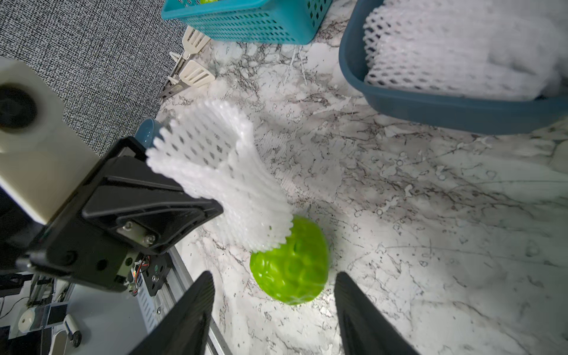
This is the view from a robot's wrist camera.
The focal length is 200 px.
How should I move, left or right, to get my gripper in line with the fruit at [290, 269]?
right

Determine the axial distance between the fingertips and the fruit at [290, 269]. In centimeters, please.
4.9 cm

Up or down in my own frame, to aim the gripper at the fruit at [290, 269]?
down

